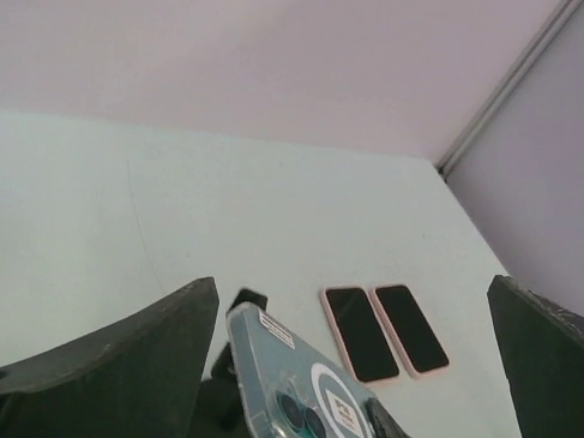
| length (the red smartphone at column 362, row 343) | 6 inches |
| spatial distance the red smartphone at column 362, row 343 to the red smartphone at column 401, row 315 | 4 inches |
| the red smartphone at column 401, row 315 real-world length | 6 inches |
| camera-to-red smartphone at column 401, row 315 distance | 28 inches |
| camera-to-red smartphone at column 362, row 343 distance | 25 inches |
